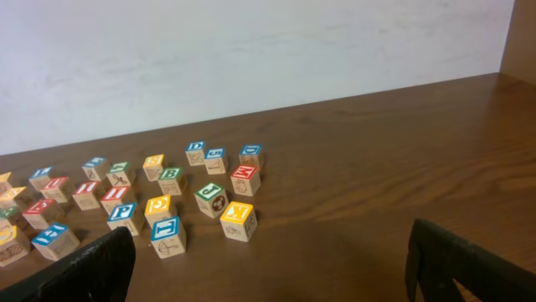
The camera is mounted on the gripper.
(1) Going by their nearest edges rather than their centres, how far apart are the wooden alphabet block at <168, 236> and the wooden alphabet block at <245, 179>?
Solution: 8.9 centimetres
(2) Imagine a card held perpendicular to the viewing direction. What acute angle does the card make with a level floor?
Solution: 59°
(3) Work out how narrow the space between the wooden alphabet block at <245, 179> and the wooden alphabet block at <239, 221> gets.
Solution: 4.7 centimetres
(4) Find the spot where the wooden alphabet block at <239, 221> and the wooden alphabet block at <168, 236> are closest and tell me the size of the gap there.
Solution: 4.1 centimetres
